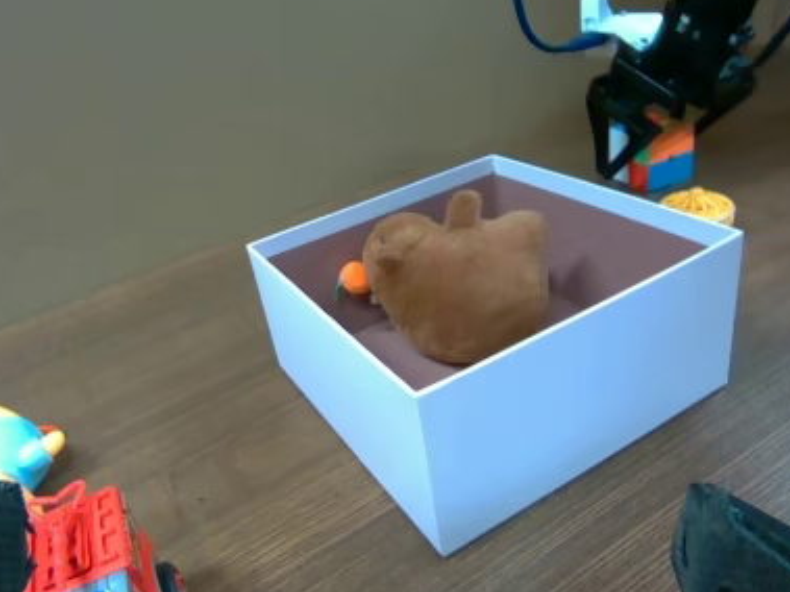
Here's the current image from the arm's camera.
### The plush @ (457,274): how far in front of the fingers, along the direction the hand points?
28.2 centimetres

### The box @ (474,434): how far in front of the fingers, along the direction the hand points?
14.7 centimetres

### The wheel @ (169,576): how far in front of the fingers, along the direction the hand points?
12.4 centimetres

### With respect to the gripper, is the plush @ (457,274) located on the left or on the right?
right

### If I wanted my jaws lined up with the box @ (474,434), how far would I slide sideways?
4.9 centimetres to the right

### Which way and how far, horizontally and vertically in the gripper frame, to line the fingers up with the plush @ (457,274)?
6.0 centimetres to the right; 9.8 centimetres down

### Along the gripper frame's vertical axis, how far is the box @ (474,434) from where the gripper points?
10.5 centimetres down

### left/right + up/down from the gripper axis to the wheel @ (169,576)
7.5 centimetres to the left; 16.0 centimetres down

